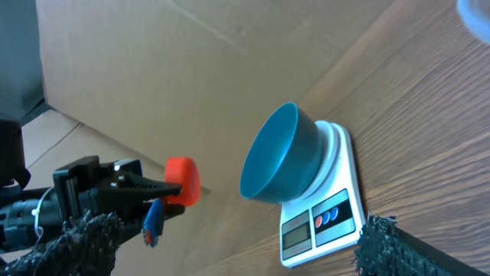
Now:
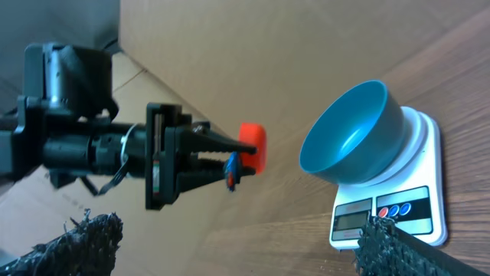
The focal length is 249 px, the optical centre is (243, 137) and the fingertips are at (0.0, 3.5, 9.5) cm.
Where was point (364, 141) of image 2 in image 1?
[285, 159]
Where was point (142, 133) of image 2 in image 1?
[56, 197]
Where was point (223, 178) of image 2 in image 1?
[141, 232]
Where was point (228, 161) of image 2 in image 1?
[148, 211]
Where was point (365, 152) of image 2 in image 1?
[290, 169]
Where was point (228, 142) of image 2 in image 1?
[151, 189]
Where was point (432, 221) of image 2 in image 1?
[354, 219]
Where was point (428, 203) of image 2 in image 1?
[349, 204]
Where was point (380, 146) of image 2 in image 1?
[302, 161]
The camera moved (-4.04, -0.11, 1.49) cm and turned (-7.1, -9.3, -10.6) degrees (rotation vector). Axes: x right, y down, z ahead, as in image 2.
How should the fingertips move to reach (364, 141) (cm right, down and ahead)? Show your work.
Match in image 1: (285, 159)
Lens distortion: small
Without the rotation = (285, 159) rotated by (7.1, 9.3, 10.6) degrees = (325, 140)
Shift in x = 325 - 364 = -39 px
Pixels from centre = 325 - 243 = 82 px
Depth = (focal length · move right - pixels from centre · move ahead) / shift = (249 · (-4.04) - 82 · 1.49) / (-39) = (-1005.96 - 122.18) / (-39) = -1128.14 / (-39) = 28.9 cm
Right of the camera ≈ 14.3 cm
Down from the camera ≈ 0.5 cm
From the fingertips = (right, down, depth) - fingertips = (14.3, 0.5, 28.9) - (0.0, 3.5, 9.5) = (14.3, -3.0, 19.4) cm
Between the fingers? no
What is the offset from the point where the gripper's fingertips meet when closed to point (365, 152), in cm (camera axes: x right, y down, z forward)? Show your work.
Match in image 1: (290, 169)
Lens distortion: small
Without the rotation = (290, 169) rotated by (7.1, 9.3, 10.6) degrees = (328, 151)
Shift in x = 328 - 365 = -37 px
Pixels from centre = 328 - 243 = 85 px
Depth = (focal length · move right - pixels from centre · move ahead) / shift = (249 · (-4.04) - 85 · 1.49) / (-37) = (-1005.96 - 126.65) / (-37) = -1132.61 / (-37) = 30.6 cm
Right of the camera = (x - centre x) · depth / focal length = (365 - 243) · 30.6 / 249 = 15.0 cm
Down from the camera = (y - centre y) · depth / focal length = (152 - 137) · 30.6 / 249 = 1.8 cm
From the fingertips = (right, down, depth) - fingertips = (15.0, 1.8, 30.6) - (0.0, 3.5, 9.5) = (15.0, -1.7, 21.1) cm
Between the fingers? no
